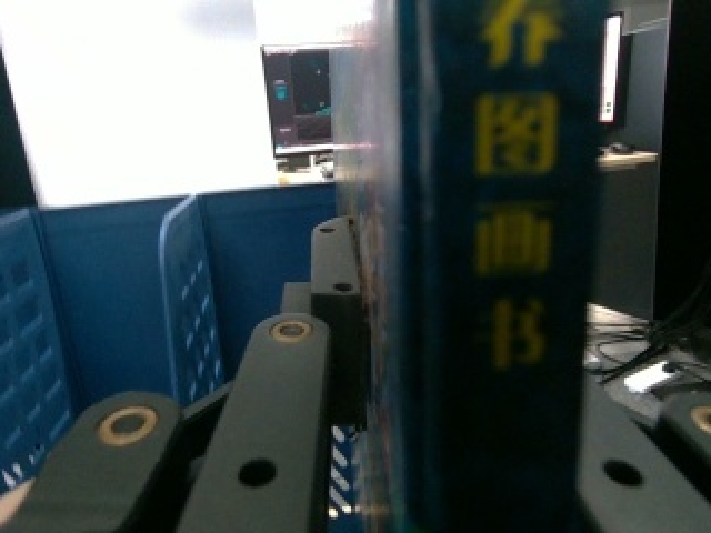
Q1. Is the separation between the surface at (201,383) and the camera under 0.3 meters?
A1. yes

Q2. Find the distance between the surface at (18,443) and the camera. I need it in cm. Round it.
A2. 21 centimeters

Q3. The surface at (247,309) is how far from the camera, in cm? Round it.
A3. 27 centimeters

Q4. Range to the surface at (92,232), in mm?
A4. 246 millimeters

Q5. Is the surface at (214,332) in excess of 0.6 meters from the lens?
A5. no

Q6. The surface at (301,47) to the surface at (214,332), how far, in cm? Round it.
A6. 154 centimeters

